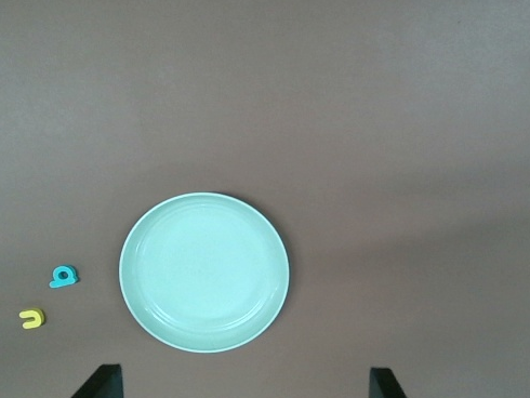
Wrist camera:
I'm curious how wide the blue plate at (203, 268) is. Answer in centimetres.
Probably around 19.8 cm.
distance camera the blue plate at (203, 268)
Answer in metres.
Maybe 0.514 m.
